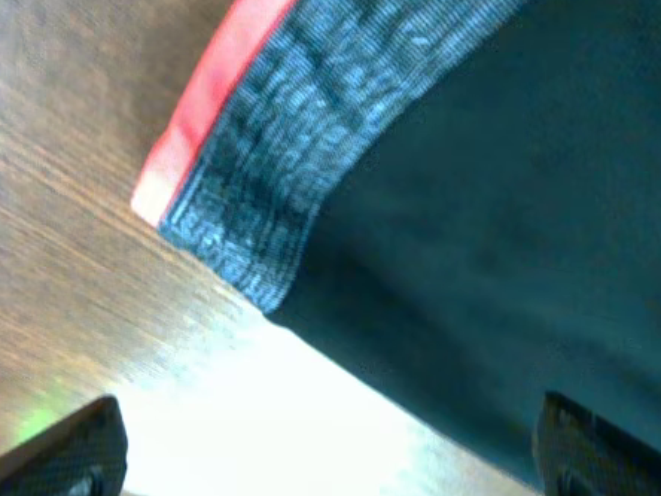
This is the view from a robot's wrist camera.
The additional distance from the camera to the point at 500,149, beyond the point at 372,23, is 2.3 cm.
In this image, the depth of the point at 564,146 is roughly 12.8 cm.
From the lens, the point at 271,137 is about 11.9 cm away.
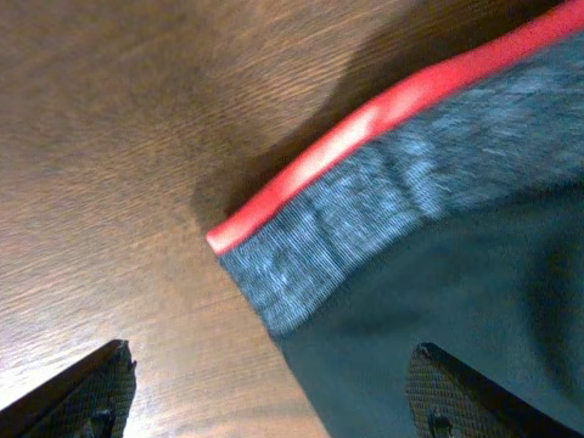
In this image, the depth of the point at 568,198 is roughly 14.1 cm.
From the lens, the point at 304,292 is about 15.1 cm away.
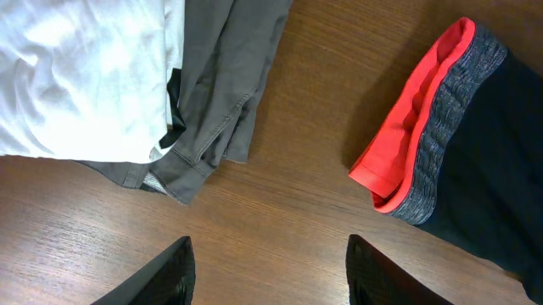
In this image, the depth of the point at 403,102 is roughly 26.7 cm.
From the lens, the point at 337,139 is about 30.0 cm away.
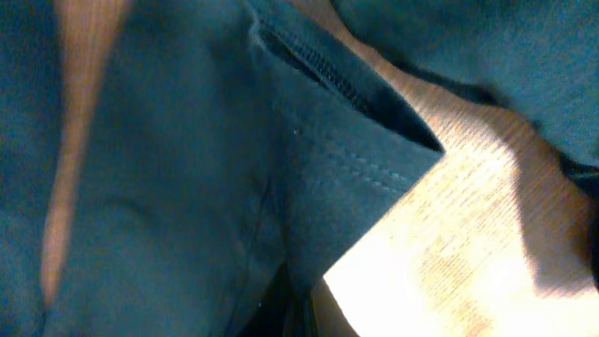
In this image, the depth of the point at 98,125 is roughly 14.3 cm.
From the lens, the point at 464,243 is about 14.2 cm away.
